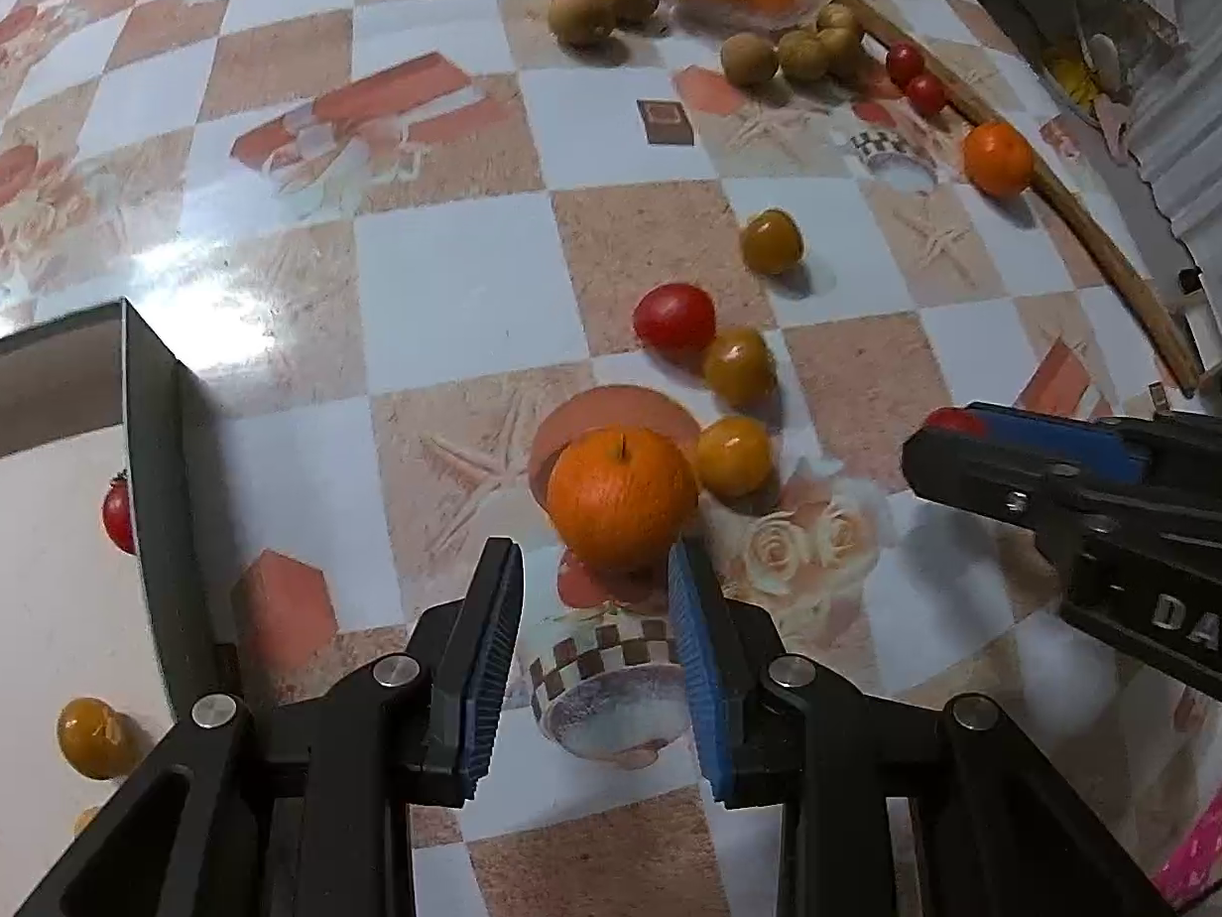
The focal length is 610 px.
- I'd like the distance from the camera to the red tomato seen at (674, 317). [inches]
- 6.8 in, roughly.
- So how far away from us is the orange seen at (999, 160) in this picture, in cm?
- Somewhere near 23.0 cm.
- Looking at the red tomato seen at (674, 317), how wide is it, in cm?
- It measures about 2.4 cm.
